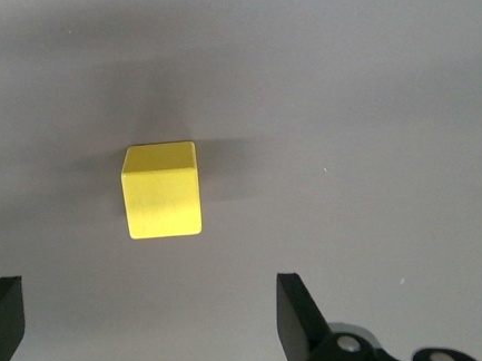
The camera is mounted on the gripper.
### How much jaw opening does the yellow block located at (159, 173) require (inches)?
1.9 in

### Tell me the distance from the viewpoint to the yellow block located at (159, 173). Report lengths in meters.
0.278 m

